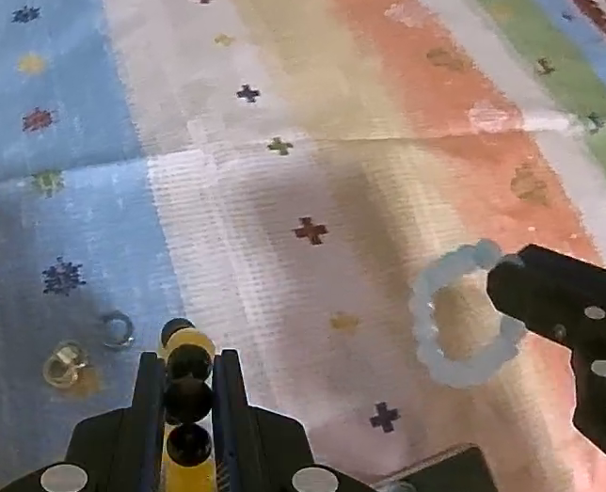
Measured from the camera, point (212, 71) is 0.386 m away.
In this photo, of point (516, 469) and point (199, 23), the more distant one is point (199, 23).
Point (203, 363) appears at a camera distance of 0.119 m.
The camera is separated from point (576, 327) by 0.160 m.
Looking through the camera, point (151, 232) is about 0.307 m away.
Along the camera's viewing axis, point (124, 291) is 0.286 m out.
